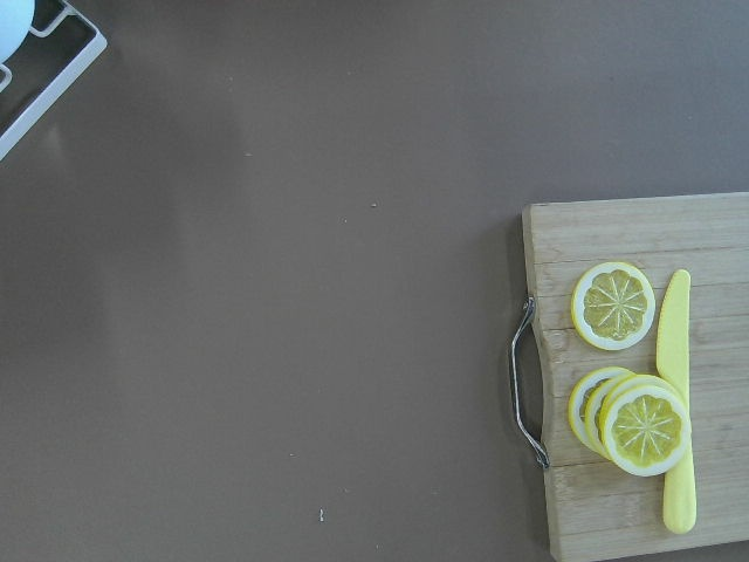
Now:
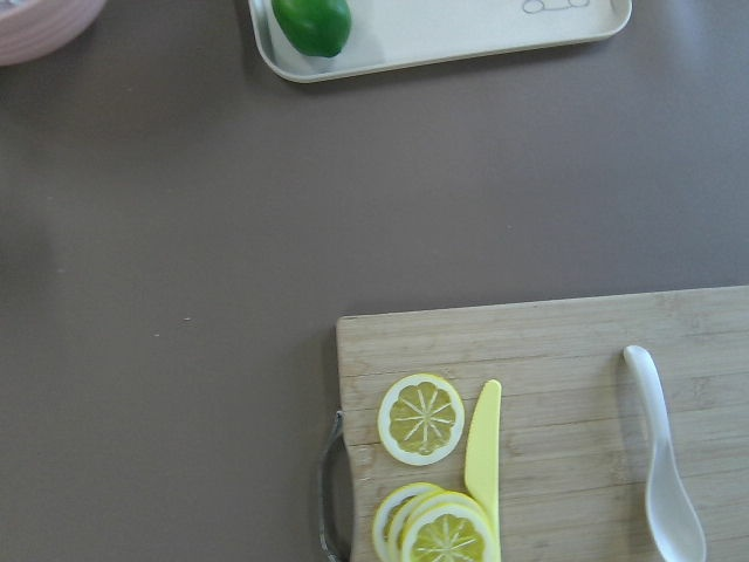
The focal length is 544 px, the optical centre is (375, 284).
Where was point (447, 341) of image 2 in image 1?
[637, 230]
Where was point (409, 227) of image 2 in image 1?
[591, 116]
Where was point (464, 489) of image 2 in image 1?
[656, 374]
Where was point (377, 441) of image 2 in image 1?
[571, 327]
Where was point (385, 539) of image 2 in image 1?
[582, 418]
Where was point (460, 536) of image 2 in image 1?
[658, 416]
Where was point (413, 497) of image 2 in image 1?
[607, 379]
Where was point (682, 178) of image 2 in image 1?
out of view
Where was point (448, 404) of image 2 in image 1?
[640, 292]
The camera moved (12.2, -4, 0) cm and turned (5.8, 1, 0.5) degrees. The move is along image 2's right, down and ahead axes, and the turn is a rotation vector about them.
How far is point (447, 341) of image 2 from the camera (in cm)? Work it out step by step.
Same point in image 1: (637, 230)
Lens distortion: small
With the camera's turn undone = (637, 230) rotated by (-5.8, -1, -0.5) degrees = (624, 283)
Shift in x = 624 − 447 = 177 px
Pixels from centre = 624 − 375 = 249 px
Depth = (focal length × move right − pixels from centre × move ahead) ÷ shift = (544 × 12.2 − 249 × 0) ÷ 177 = (6636.8 − 0) ÷ 177 = 6636.8 ÷ 177 = 37.5 cm
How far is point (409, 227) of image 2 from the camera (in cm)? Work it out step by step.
Same point in image 1: (591, 116)
Lens distortion: small
With the camera's turn undone = (591, 116) rotated by (-5.8, -1, -0.5) degrees = (574, 174)
Shift in x = 574 − 409 = 165 px
Pixels from centre = 574 − 375 = 199 px
Depth = (focal length × move right − pixels from centre × move ahead) ÷ shift = (544 × 12.2 − 199 × 0) ÷ 165 = (6636.8 − 0) ÷ 165 = 6636.8 ÷ 165 = 40.2 cm
